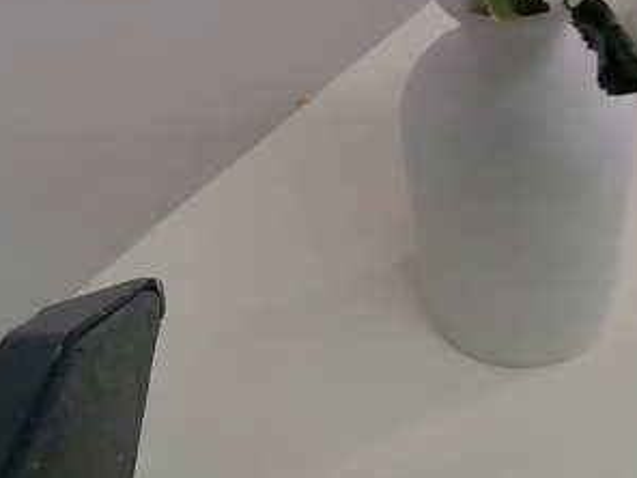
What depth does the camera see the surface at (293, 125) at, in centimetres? 43.4
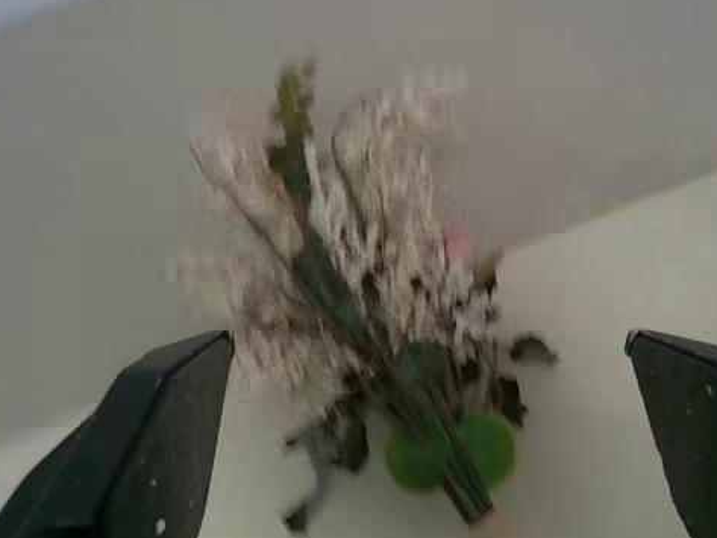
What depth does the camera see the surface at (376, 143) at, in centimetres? 24.7
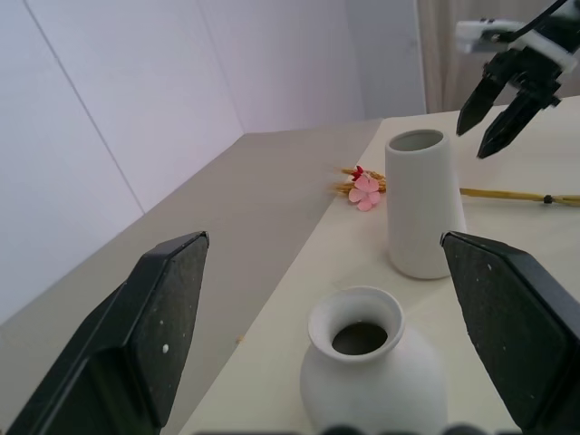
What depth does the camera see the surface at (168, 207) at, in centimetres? 73.3
